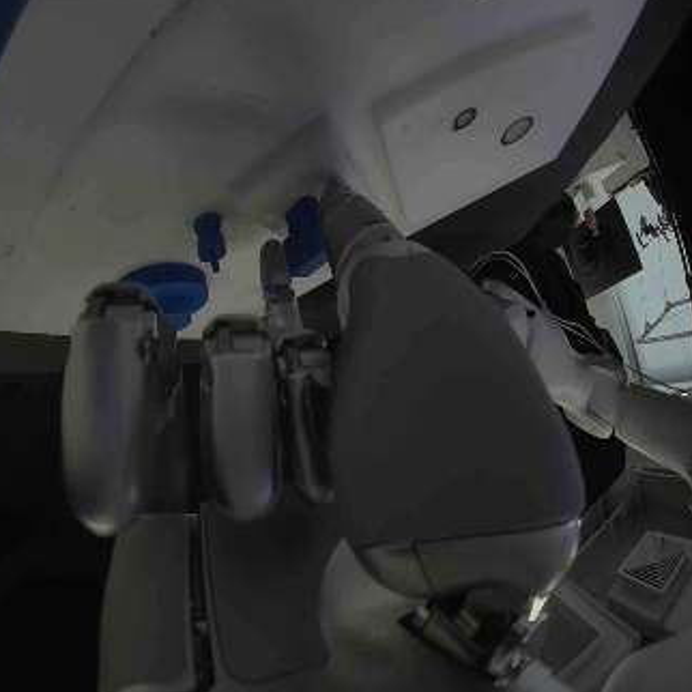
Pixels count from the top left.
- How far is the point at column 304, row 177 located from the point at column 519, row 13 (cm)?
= 10.4
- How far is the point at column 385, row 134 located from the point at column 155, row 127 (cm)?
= 8.9
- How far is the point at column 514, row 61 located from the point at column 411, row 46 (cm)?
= 5.2
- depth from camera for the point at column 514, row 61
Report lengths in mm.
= 84
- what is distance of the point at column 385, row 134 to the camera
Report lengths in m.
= 0.107
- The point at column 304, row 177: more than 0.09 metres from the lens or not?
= Yes.
